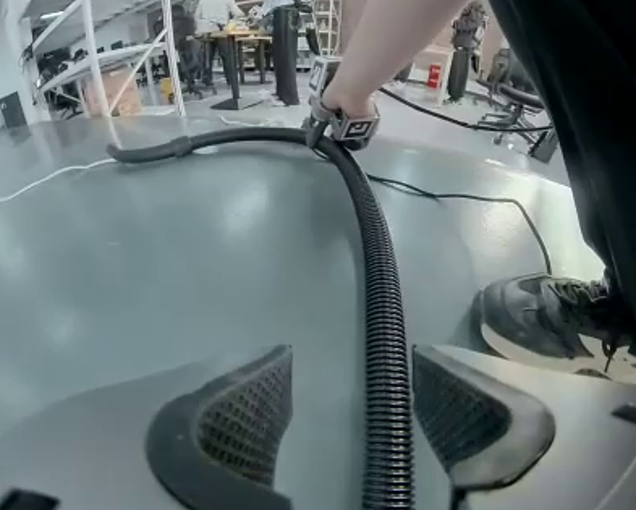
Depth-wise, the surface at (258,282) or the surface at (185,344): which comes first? the surface at (185,344)
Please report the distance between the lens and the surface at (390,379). 19.7 centimetres
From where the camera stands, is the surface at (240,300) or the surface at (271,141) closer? the surface at (240,300)
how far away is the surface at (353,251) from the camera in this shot 33.8 centimetres
